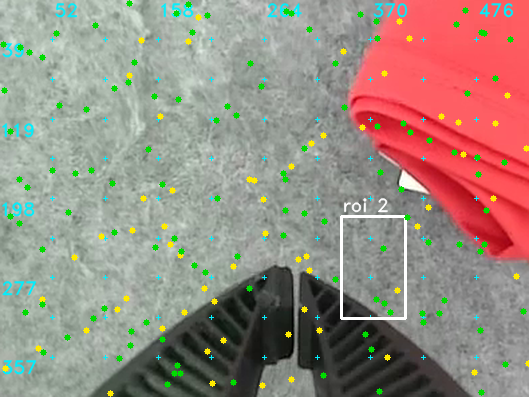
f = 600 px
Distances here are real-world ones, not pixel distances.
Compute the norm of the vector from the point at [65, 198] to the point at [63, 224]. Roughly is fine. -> 9 millimetres.
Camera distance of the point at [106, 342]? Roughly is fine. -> 230 millimetres.
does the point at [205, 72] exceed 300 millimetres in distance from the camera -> No.
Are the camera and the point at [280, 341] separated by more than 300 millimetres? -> No.
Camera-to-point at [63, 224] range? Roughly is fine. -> 229 millimetres.
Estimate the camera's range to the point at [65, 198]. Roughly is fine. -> 229 millimetres.
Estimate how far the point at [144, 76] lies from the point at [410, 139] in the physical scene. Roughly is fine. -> 112 millimetres.
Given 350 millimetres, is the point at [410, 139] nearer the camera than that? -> Yes.
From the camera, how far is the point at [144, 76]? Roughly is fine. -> 228 millimetres.
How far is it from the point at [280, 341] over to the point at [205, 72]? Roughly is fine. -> 128 millimetres.
